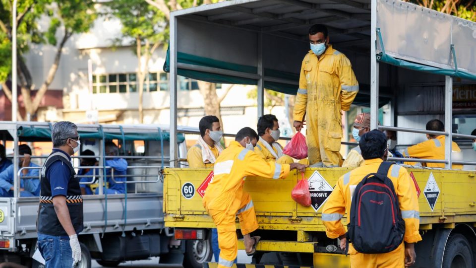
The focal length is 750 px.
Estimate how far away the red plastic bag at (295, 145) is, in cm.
801.6
